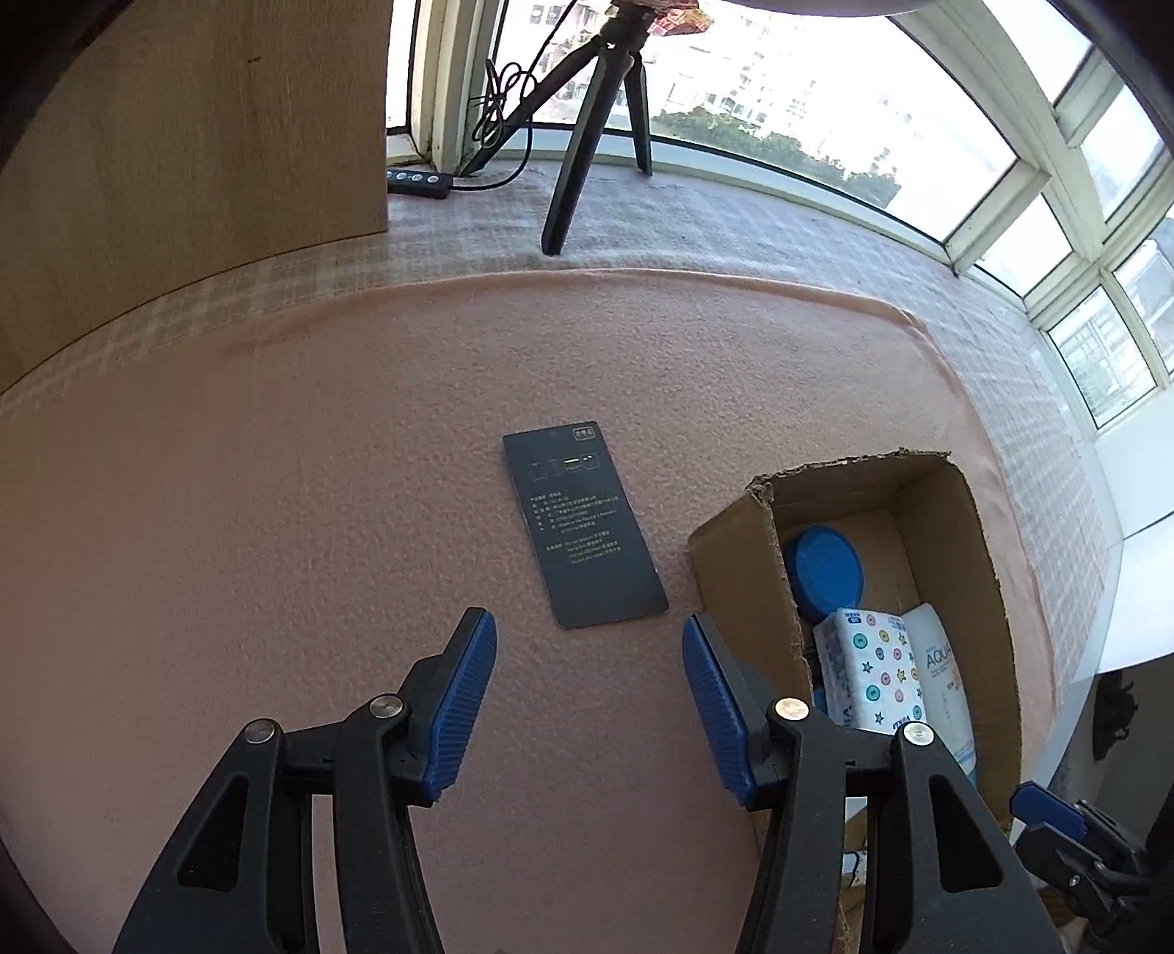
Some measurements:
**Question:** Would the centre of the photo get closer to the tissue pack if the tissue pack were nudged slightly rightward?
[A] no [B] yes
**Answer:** A

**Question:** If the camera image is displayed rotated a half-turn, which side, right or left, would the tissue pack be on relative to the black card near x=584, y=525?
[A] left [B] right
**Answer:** A

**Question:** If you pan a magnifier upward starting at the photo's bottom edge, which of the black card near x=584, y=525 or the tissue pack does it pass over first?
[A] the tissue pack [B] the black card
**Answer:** A

